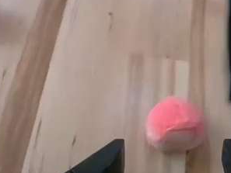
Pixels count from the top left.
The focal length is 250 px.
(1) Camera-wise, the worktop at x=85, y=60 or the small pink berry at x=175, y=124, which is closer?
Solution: The small pink berry.
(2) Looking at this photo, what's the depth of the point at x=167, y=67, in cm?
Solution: 16.8 centimetres.
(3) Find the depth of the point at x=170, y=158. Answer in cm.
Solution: 14.3 centimetres.
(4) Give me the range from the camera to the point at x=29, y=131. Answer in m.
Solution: 0.150 metres.
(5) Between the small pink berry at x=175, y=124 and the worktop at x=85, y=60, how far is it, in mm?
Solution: 77 millimetres.
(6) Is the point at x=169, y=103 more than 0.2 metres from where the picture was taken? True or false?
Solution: False.
